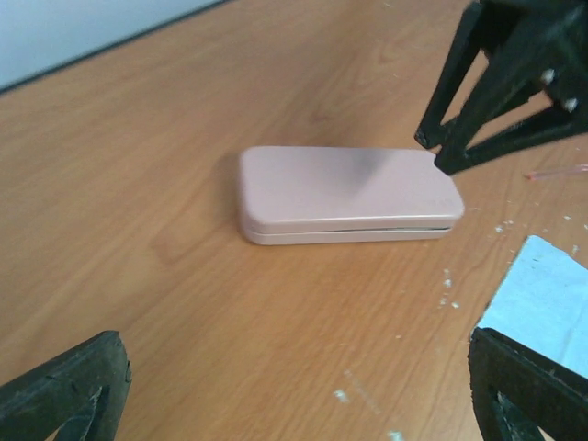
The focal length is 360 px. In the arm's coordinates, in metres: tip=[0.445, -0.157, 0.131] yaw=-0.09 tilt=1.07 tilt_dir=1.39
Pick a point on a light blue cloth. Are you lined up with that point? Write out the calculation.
Light blue cloth: pixel (537, 308)
Spot straight below the gripper: (257, 416)
Gap right in the image ≈ 0.203 m
Gap up in the image ≈ 0.077 m
Image right, in the arm's axes = (cos(yaw), sin(yaw)) = (cos(-0.09), sin(-0.09)) = (0.996, -0.090)
Image up, in the arm's axes = (-sin(yaw), cos(yaw)) = (0.090, 0.996)
Move = gap right * image right + gap up * image up = 0.203 * (0.996, -0.090) + 0.077 * (0.090, 0.996) = (0.209, 0.058) m
Goal = tip + move = (0.445, -0.157) + (0.209, 0.058) = (0.654, -0.099) m
Distance to move = sqrt(0.209^2 + 0.058^2) = 0.217 m
Lined up (within 0.02 m)? 0.217 >= 0.02, so no
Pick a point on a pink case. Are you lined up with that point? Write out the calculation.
Pink case: pixel (305, 195)
Spot straight below the gripper: (257, 416)
Gap right in the image ≈ 0.022 m
Gap up in the image ≈ 0.131 m
Image right, in the arm's axes = (cos(yaw), sin(yaw)) = (cos(-0.09), sin(-0.09)) = (0.996, -0.090)
Image up, in the arm's axes = (-sin(yaw), cos(yaw)) = (0.090, 0.996)
Move = gap right * image right + gap up * image up = 0.022 * (0.996, -0.090) + 0.131 * (0.090, 0.996) = (0.034, 0.128) m
Goal = tip + move = (0.445, -0.157) + (0.034, 0.128) = (0.479, -0.029) m
Distance to move = sqrt(0.034^2 + 0.128^2) = 0.132 m
Lined up (within 0.02 m)? 0.132 >= 0.02, so no
